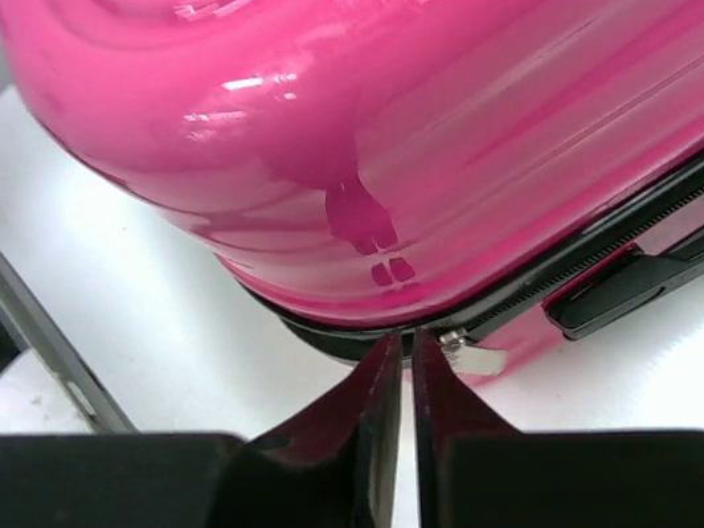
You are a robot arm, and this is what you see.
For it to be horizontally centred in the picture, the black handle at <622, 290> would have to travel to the left.
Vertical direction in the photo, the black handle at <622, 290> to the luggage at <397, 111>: up.
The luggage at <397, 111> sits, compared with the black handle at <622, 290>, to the left in the photo.
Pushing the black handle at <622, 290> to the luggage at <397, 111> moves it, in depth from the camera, closer
